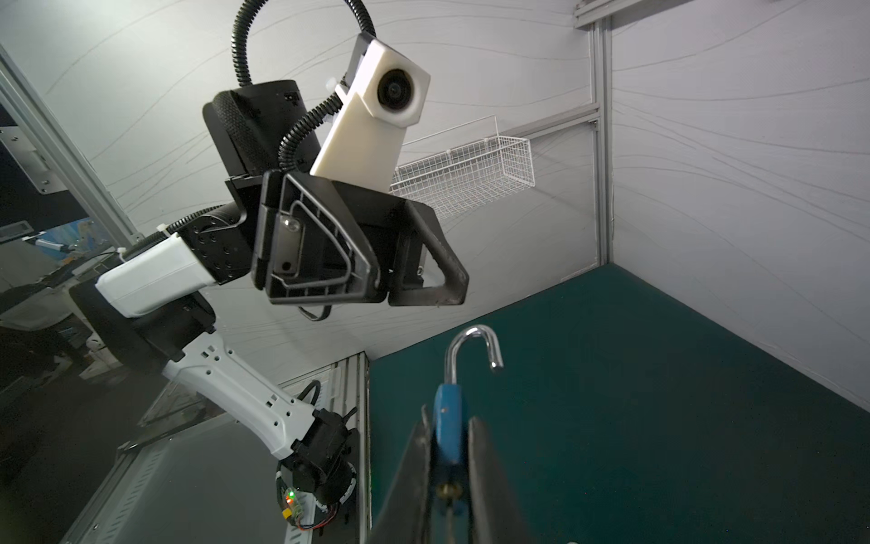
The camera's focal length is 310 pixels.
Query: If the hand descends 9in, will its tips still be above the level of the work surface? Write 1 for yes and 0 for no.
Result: 1.
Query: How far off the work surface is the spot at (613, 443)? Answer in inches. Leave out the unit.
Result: 0.0
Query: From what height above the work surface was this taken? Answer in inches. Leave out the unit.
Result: 19.8
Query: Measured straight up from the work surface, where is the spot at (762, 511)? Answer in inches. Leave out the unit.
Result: 0.0
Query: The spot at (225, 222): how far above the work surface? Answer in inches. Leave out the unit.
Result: 18.2
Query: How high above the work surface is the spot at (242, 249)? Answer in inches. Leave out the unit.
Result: 17.3
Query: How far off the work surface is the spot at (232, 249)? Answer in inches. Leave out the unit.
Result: 17.4
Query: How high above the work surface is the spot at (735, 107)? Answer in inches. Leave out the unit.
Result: 15.0
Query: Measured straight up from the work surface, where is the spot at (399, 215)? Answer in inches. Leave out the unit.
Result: 17.5
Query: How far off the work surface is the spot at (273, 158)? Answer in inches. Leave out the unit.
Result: 19.5
